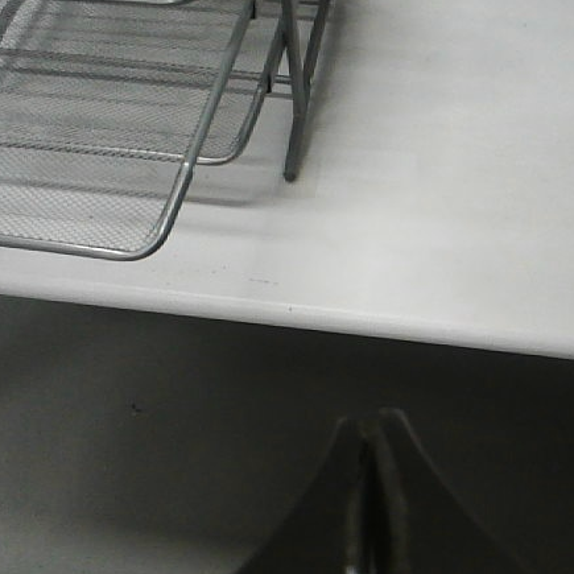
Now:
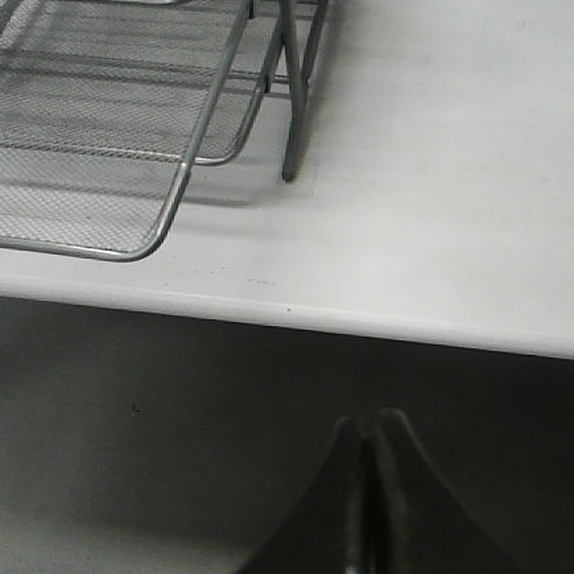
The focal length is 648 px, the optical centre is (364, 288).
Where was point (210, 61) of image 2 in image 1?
[212, 61]
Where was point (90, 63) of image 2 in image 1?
[92, 63]
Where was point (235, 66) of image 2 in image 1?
[237, 66]
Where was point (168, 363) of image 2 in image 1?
[168, 363]
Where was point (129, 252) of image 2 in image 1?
[132, 251]
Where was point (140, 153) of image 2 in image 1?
[142, 153]
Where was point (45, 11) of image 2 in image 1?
[47, 11]
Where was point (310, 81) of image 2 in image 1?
[312, 81]
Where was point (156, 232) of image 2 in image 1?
[158, 232]
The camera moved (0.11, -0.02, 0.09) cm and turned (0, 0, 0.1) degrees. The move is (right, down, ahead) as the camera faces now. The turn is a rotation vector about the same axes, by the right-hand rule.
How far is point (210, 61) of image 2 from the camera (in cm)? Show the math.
Match in image 1: (212, 61)
Lens distortion: small
Without the rotation = (212, 61) rotated by (0, 0, -0.1) degrees = (212, 61)
Parallax in x = 212 − 210 = 2 px, too small to triangulate
Estimated depth ≈ 56.4 cm
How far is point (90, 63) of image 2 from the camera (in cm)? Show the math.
Match in image 1: (92, 63)
Lens distortion: small
Without the rotation = (92, 63) rotated by (0, 0, -0.1) degrees = (92, 63)
Parallax in x = 92 − 90 = 2 px, too small to triangulate
Estimated depth ≈ 56.7 cm
